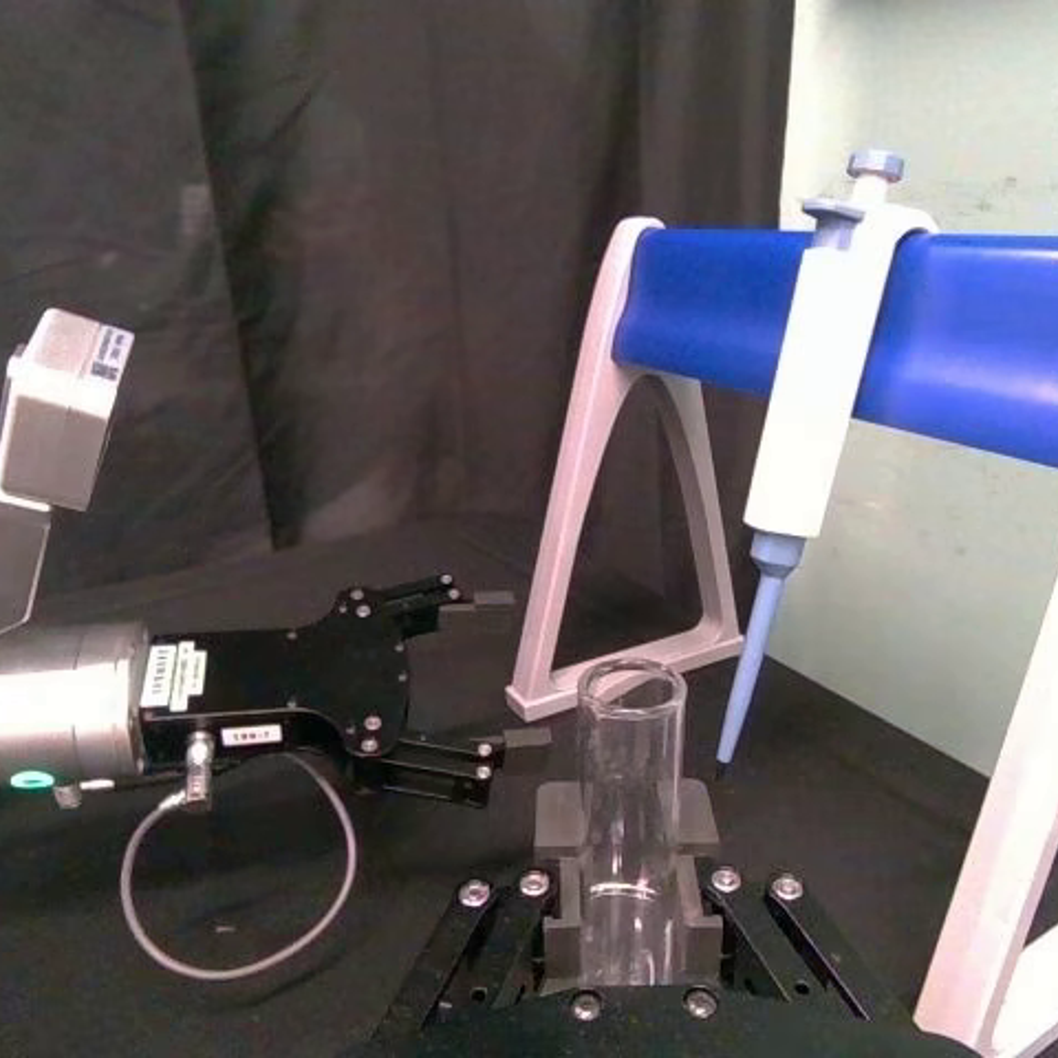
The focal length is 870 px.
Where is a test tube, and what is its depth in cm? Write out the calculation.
Location: (629, 695)
Edges: (585, 822), (677, 822)
Apparent size = 677 - 585 = 92 px
Real size ≈ 1.5 cm
Depth = focal length * real size / apparent size = 870 * 1.5 / 92 = 14.2 cm
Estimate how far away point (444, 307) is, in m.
0.752
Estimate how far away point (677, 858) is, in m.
0.144
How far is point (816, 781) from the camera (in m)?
0.453
